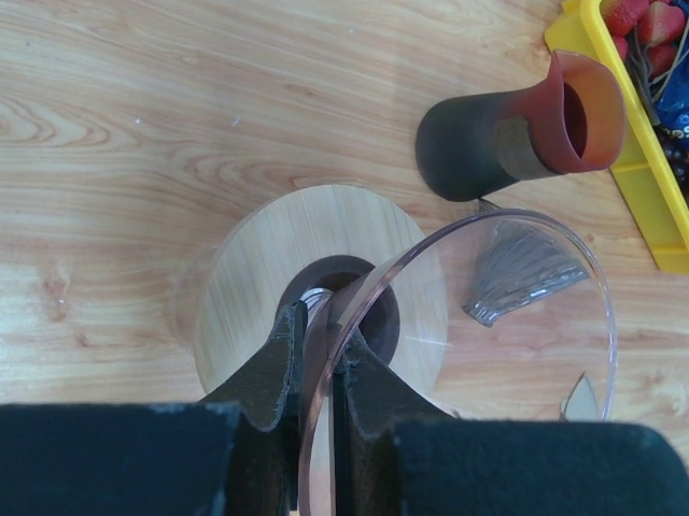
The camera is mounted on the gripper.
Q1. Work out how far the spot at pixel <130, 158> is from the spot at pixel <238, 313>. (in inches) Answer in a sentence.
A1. Taking depth into account, the spot at pixel <130, 158> and the spot at pixel <238, 313> are 6.6 inches apart.

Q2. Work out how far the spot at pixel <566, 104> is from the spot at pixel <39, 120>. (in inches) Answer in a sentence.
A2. Taking depth into account, the spot at pixel <566, 104> and the spot at pixel <39, 120> are 13.8 inches apart.

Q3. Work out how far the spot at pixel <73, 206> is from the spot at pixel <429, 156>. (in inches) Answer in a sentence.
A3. Taking depth into account, the spot at pixel <73, 206> and the spot at pixel <429, 156> are 10.5 inches apart.

